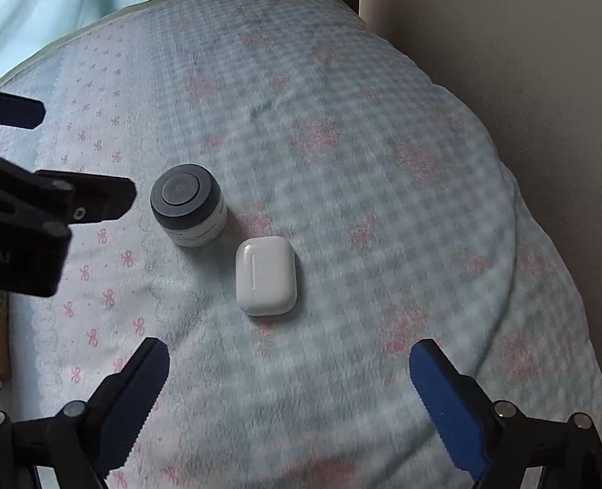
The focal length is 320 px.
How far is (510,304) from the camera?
0.222m

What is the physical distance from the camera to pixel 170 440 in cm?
18.1

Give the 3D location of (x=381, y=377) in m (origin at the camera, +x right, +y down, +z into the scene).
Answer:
(0.057, 0.092, 0.202)

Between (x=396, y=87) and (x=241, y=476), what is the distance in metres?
0.414

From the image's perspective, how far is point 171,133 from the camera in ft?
0.980

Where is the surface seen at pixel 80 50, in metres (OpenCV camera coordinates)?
(-0.398, -0.367, 0.394)

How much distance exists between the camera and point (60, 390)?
0.191 metres

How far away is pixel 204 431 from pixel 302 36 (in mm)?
468

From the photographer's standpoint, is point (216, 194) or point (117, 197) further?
point (216, 194)

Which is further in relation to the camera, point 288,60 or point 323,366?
point 288,60

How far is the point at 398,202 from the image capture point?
0.862 feet

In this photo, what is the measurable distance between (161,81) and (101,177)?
1.033 ft

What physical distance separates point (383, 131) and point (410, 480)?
0.304m

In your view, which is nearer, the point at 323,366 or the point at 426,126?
the point at 323,366

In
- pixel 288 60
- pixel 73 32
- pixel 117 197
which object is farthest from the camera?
pixel 73 32

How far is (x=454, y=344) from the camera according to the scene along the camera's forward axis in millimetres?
208

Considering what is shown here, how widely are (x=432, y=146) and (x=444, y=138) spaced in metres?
0.025

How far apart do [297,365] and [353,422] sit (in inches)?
2.21

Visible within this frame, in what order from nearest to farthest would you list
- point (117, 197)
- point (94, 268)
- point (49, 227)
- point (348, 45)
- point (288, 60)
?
point (49, 227), point (117, 197), point (94, 268), point (288, 60), point (348, 45)

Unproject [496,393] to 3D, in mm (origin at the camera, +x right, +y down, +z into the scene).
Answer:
(154, 114, 191)

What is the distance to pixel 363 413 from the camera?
18.9cm

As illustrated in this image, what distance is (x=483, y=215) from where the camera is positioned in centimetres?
25.7

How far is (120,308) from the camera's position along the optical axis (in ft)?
0.746
